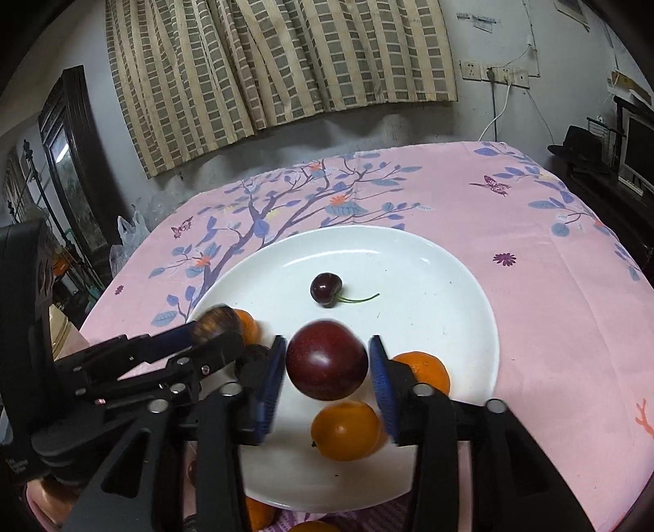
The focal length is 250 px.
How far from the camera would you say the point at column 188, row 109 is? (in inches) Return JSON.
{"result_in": 31.0}
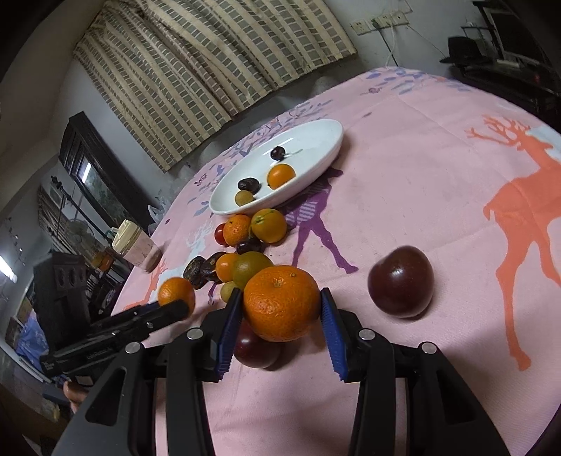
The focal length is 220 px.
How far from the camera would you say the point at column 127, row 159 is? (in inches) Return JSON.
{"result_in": 52.4}
